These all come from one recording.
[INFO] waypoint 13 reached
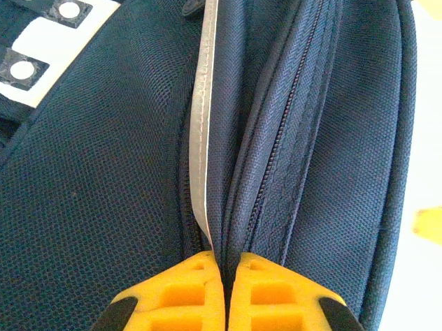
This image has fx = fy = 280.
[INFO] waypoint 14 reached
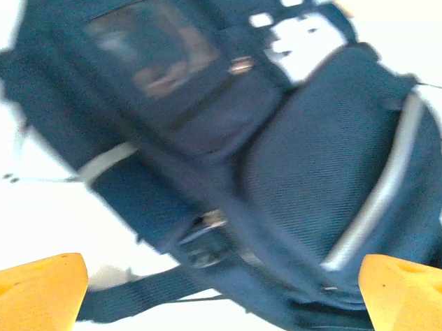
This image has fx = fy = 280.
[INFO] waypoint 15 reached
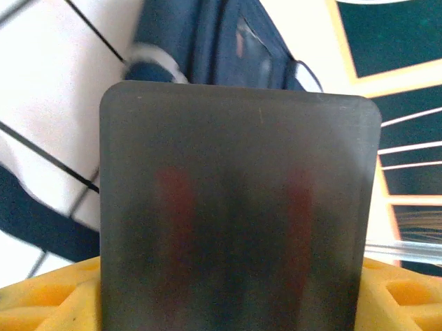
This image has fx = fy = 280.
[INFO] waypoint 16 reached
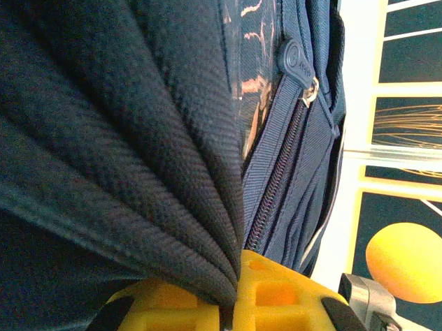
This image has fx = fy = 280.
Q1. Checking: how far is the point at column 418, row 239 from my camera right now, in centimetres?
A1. 65.2

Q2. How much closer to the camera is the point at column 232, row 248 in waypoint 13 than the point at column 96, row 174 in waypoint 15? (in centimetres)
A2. 11.9

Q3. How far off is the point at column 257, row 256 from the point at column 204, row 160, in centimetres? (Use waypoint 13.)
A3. 3.6

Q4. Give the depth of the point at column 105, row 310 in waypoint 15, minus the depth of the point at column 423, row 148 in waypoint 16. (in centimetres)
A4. -61.7

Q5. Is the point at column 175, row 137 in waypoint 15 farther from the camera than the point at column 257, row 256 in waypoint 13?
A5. no

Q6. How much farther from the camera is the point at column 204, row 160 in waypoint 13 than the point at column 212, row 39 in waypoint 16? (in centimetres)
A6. 3.3

